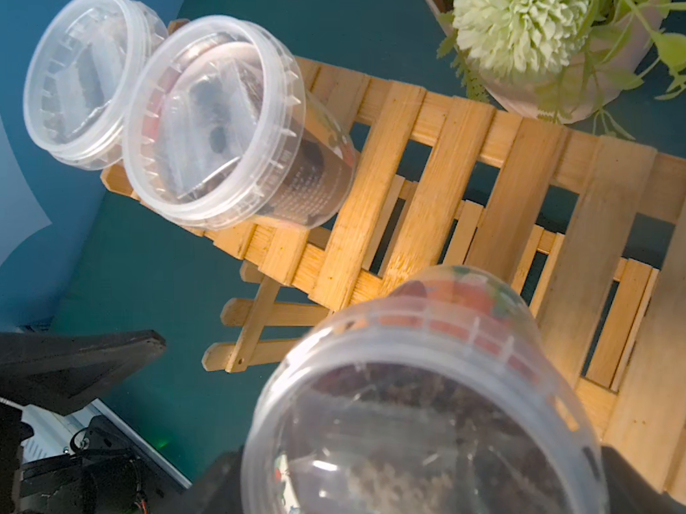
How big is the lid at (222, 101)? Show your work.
Real size: about 6.5 cm
Edges: (180, 222), (251, 23)
Size in the image = sqrt((251 - 180)^2 + (222 - 23)^2) = 211 px
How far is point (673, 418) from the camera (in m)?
0.139
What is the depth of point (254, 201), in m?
0.142
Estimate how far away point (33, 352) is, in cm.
20.6
